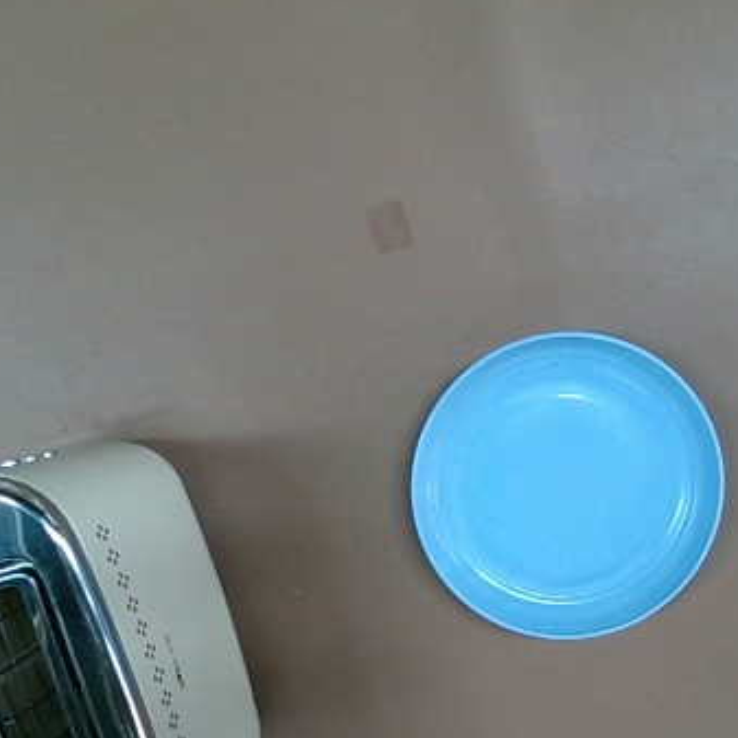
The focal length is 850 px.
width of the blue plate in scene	20 centimeters
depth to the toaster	40 centimeters
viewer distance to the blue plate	56 centimeters
